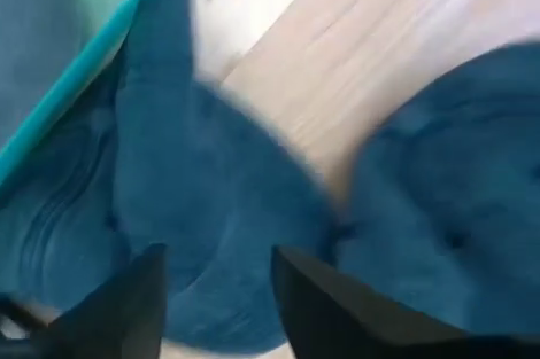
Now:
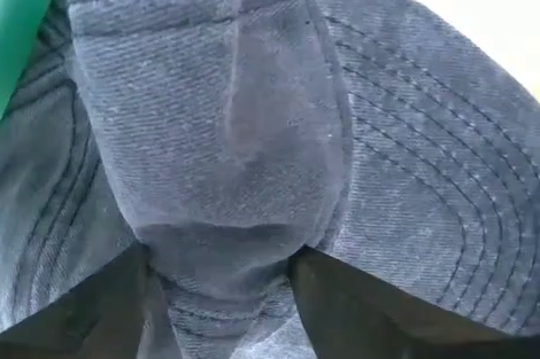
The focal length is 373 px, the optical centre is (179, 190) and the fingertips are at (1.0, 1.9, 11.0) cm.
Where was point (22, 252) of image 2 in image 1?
[35, 215]
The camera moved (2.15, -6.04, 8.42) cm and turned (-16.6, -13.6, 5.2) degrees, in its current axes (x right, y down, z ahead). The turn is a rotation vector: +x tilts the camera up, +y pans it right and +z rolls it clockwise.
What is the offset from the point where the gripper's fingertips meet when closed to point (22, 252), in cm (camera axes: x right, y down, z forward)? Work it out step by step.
Same point in image 1: (35, 215)
Lens distortion: small
Without the rotation = (35, 215) rotated by (16.6, 13.6, -5.2) degrees = (126, 116)
Parallax in y = 116 − 252 = -136 px
Pixels from centre = 116 − 190 = -74 px
Depth = (focal length × move down − pixels from centre × move ahead) ÷ parallax = (373 × (-6.04) − (-74) × 8.42) ÷ (-136) = (-2252.92 − (-623.08)) ÷ (-136) = -1629.84 ÷ (-136) = 12.0 cm
Right of the camera = (x − centre x) × depth ÷ focal length = (22 − 179) × 12.0 ÷ 373 = -5.1 cm
Down from the camera = (y − centre y) × depth ÷ focal length = (252 − 190) × 12.0 ÷ 373 = 2.0 cm
From the fingertips = (right, down, depth) − fingertips = (-5.1, 2.0, 12.0) − (1.0, 1.9, 11.0) = (-6.1, 0.1, 1.0) cm
Would closing now pinch that exact spot? no
